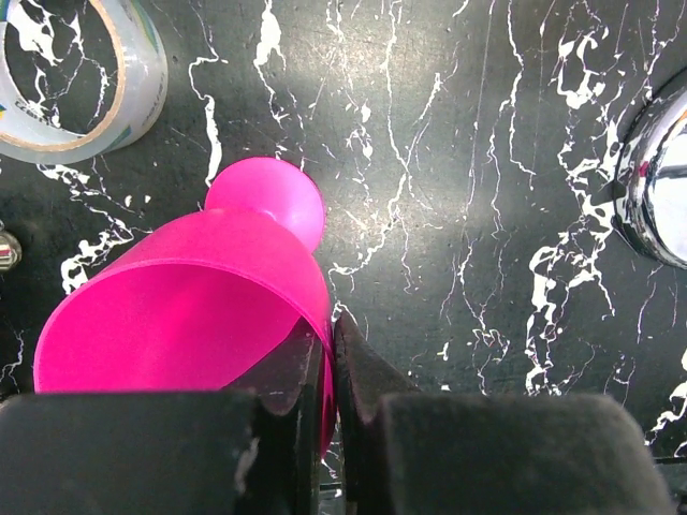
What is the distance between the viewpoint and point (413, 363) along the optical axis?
0.321m

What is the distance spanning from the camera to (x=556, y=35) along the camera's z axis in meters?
0.242

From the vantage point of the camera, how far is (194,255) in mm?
98

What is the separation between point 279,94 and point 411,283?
151 millimetres

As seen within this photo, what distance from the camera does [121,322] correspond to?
0.440 ft

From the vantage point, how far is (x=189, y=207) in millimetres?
262

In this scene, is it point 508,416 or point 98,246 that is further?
point 98,246

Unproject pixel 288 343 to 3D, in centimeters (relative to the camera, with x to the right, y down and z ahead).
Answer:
(-1.2, 2.1, 10.4)

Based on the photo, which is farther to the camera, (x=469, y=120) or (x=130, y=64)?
(x=469, y=120)

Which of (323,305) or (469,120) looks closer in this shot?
(323,305)

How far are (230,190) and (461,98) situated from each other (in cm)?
14.8

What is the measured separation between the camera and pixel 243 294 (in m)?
0.166

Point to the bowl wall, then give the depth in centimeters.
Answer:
[183, 311], 15.6 centimeters

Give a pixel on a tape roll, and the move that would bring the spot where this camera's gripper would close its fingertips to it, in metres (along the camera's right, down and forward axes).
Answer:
(75,81), offset (-0.142, -0.118, 0.080)

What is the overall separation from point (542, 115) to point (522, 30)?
51 mm

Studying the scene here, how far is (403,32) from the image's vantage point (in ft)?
0.772

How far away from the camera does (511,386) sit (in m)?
0.339

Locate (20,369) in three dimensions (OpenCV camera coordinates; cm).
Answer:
(-22.4, 7.8, 29.5)
